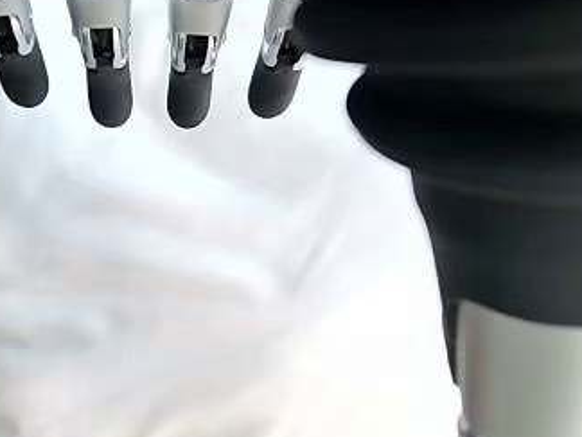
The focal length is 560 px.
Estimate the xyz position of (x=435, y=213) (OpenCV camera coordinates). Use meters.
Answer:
(0.017, -0.001, 0.073)

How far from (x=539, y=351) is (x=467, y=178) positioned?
0.025 m

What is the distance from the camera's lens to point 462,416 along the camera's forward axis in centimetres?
9.1

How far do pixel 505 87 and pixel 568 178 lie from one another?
0.034 feet

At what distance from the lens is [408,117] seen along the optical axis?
0.217ft

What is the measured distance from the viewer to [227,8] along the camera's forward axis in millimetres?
145

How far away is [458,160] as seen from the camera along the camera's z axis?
6.3cm

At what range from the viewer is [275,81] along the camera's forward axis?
17.1 cm

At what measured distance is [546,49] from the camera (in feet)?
0.172

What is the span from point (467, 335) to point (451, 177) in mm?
26

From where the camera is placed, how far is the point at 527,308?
70 millimetres

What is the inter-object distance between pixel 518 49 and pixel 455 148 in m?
0.012

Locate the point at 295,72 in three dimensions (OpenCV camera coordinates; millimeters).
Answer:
(1, -43, 169)

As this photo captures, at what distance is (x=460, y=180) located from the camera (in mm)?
65

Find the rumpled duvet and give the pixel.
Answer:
[144, 312]
